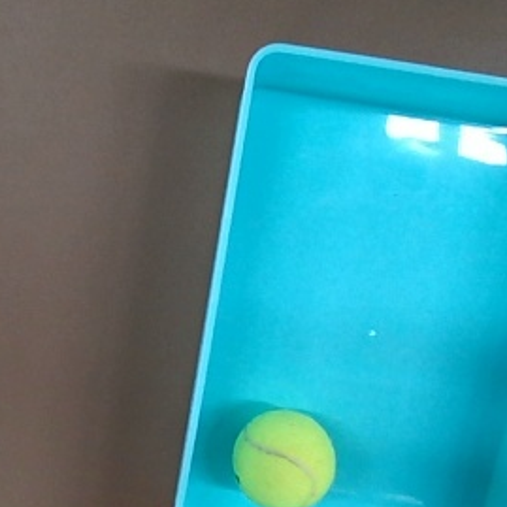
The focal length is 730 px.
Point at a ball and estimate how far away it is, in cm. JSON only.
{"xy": [283, 458], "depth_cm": 45.1}
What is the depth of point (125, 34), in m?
0.448
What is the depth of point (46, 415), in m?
0.502
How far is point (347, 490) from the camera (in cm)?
52.0
